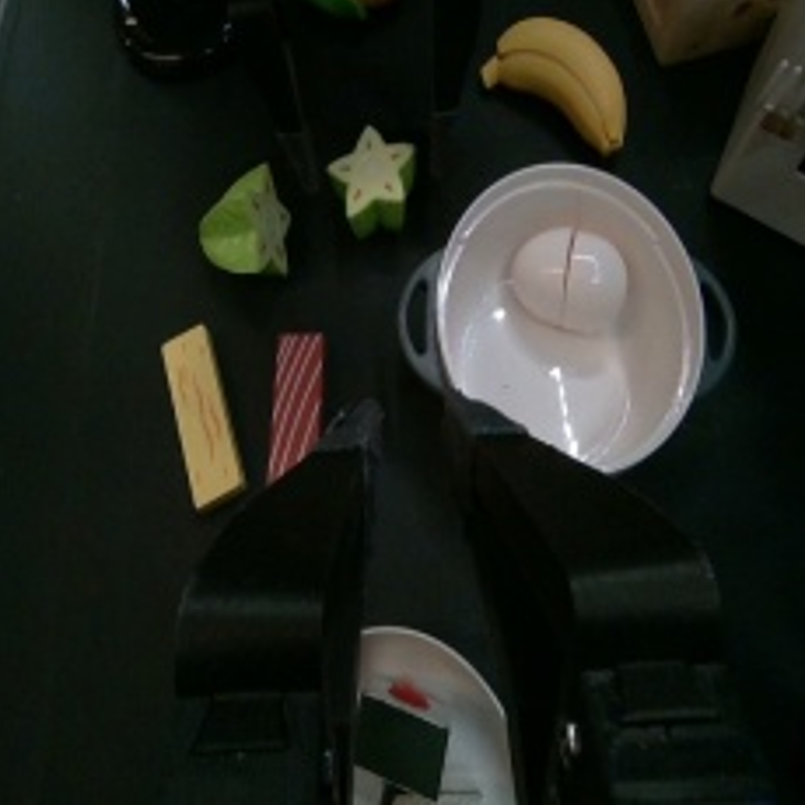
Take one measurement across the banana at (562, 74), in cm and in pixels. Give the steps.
Real size ≈ 7.6 cm
Edge pixels: (502, 40), (624, 110)
Size in the image = √((624 − 502)² + (110 − 40)²) = 141 px
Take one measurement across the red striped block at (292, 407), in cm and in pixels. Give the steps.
Real size ≈ 2.3 cm
Edge pixels: (276, 406), (321, 409)
Size in the image = √((321 − 276)² + (409 − 406)²) = 45 px
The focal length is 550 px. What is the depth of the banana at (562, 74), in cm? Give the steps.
Depth = focal length × real size / size in the image = 550 × 7.6 / 141 = 29.6 cm
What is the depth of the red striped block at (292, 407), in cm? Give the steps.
Depth = focal length × real size / size in the image = 550 × 2.3 / 45 = 28.1 cm
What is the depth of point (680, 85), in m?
0.330
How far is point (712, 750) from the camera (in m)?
0.064
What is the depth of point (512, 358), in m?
0.282
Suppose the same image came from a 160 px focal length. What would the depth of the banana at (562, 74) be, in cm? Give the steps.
Depth = focal length × real size / size in the image = 160 × 7.6 / 141 = 8.6 cm
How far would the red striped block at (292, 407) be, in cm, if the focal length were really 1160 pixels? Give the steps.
Depth = focal length × real size / size in the image = 1160 × 2.3 / 45 = 59.3 cm
